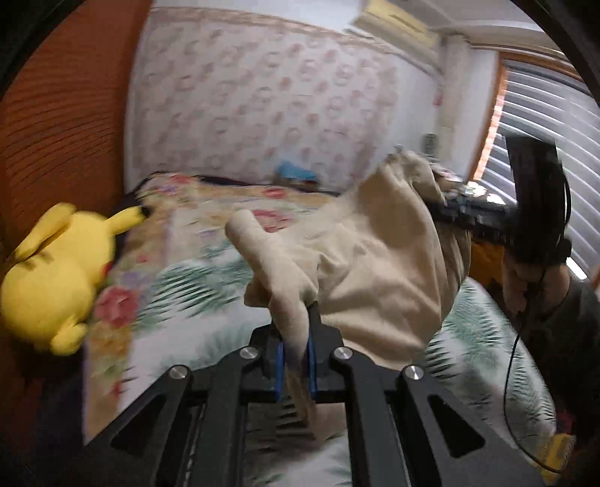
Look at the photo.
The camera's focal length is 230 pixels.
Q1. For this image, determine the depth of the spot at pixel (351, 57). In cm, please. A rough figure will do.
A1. 142 cm.

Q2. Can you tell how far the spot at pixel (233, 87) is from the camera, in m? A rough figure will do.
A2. 1.41 m.

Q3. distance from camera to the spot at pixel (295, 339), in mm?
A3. 89 mm.

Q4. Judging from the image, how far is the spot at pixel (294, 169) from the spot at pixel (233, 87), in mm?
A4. 868 mm.

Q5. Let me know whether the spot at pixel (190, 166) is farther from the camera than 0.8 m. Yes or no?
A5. Yes.

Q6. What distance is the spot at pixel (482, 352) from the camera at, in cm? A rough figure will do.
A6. 29 cm.

